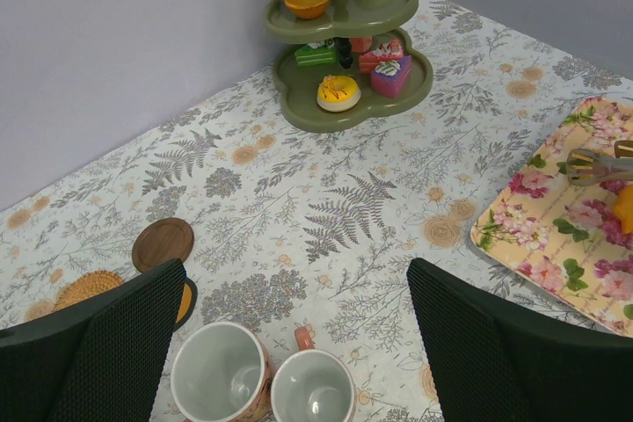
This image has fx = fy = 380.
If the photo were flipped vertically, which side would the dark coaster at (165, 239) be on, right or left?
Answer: Left
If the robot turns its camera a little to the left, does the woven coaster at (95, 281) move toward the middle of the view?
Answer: Yes
